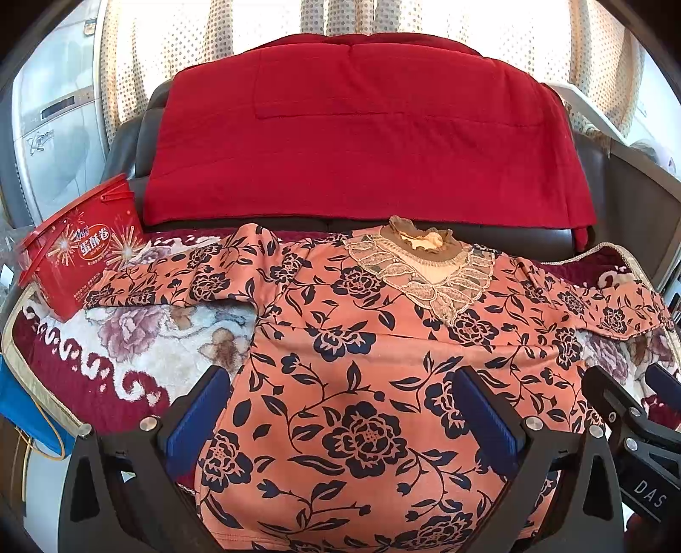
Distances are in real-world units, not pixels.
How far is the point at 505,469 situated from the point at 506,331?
0.956ft

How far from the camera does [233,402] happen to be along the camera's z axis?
246mm

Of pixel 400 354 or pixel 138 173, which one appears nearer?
pixel 400 354

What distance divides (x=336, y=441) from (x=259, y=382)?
0.355 feet

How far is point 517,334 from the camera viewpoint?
288 mm

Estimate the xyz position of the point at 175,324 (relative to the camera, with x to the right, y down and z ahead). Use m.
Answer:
(-0.226, 0.046, 0.309)

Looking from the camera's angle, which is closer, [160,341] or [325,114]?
[160,341]

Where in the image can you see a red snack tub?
(80, 256)

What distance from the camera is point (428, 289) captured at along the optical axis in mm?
355

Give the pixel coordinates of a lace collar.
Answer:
(445, 300)

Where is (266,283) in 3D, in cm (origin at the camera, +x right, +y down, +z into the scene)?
(-10.3, -1.0, 36.2)

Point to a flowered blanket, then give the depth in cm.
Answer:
(127, 340), 27.8 cm

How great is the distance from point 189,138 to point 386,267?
62.0 cm

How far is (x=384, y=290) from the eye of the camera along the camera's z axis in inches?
13.57

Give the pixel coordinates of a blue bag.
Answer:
(25, 417)

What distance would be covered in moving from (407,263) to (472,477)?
30.3cm

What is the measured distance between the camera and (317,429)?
0.733ft

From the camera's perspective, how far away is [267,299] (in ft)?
1.121

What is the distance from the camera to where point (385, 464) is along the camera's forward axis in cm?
18.8

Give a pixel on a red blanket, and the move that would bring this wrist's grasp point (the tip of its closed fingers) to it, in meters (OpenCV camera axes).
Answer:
(366,140), offset (0.059, -0.363, 0.368)

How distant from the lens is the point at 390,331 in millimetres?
289

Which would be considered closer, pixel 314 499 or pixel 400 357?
pixel 314 499
